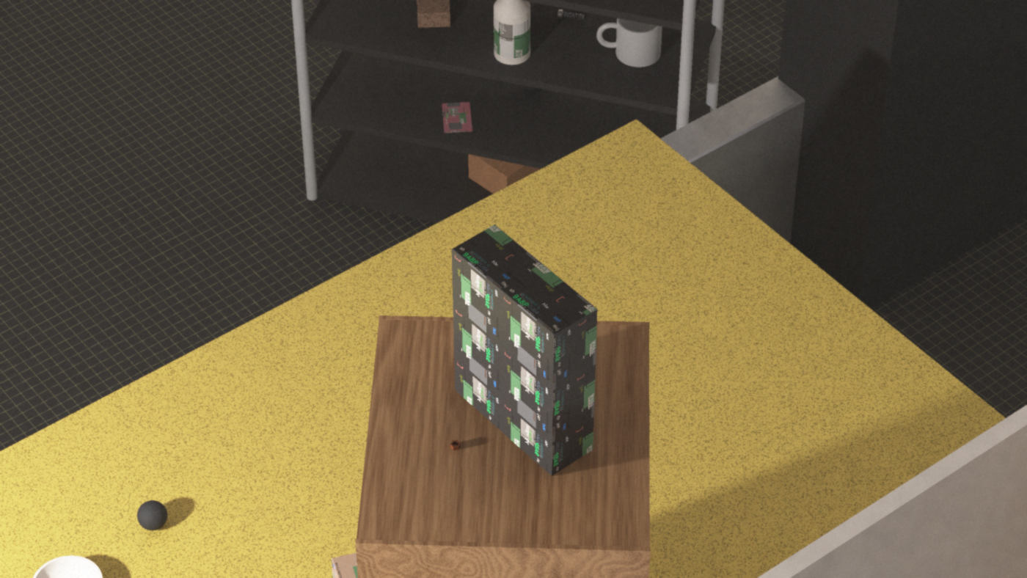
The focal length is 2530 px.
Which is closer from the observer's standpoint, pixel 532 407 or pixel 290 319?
pixel 532 407

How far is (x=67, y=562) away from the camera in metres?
3.235

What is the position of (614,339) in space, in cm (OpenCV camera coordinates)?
(11.1, 5.6, 278.7)

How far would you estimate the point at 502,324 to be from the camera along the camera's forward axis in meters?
2.573

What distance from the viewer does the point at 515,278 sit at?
2.552 metres

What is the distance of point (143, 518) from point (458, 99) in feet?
5.879

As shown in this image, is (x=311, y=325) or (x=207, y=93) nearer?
(x=311, y=325)

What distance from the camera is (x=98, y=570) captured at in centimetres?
321.7

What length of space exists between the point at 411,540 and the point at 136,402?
980 millimetres

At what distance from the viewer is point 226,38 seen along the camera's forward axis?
536.8 centimetres

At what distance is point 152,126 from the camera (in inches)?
203.38

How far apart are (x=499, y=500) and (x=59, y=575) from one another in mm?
849

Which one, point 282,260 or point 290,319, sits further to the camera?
point 282,260

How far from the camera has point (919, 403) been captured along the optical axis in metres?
3.464

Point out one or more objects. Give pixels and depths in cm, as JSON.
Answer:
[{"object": "ball", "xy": [152, 515], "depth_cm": 327.6}]

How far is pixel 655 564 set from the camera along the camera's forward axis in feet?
10.704

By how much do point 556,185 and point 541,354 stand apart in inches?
49.72

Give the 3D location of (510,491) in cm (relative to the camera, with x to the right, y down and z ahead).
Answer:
(-0.3, 21.1, 263.1)
